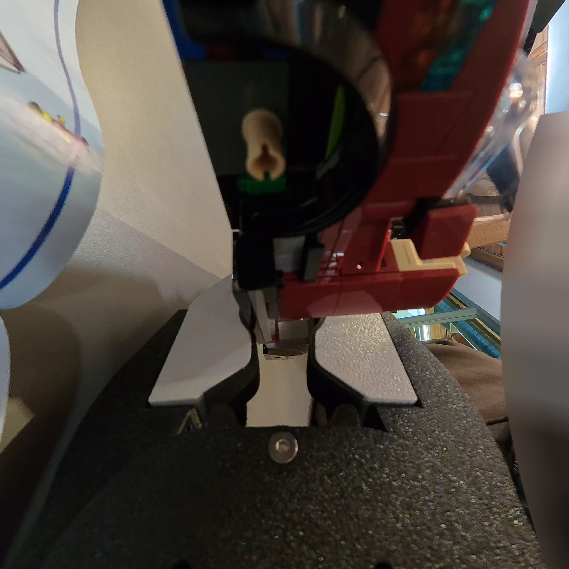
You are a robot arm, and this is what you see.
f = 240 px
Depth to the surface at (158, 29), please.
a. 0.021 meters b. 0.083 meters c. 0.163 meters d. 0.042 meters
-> c
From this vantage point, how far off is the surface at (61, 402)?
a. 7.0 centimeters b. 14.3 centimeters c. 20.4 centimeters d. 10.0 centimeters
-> a
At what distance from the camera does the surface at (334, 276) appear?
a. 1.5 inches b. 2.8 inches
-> b
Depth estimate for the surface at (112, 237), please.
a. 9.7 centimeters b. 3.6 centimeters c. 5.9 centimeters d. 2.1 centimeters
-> a
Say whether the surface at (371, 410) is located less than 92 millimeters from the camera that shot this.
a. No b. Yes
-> b
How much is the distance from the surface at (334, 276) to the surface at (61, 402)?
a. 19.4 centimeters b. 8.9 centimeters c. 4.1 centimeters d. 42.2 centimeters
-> b
